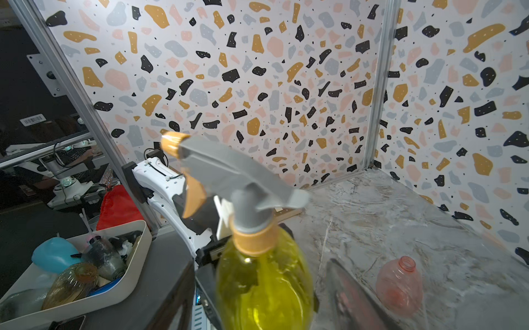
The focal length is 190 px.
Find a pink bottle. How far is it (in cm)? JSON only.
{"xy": [399, 281], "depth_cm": 40.9}
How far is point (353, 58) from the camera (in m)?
0.70
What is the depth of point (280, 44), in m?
0.63
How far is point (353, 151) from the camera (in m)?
0.89
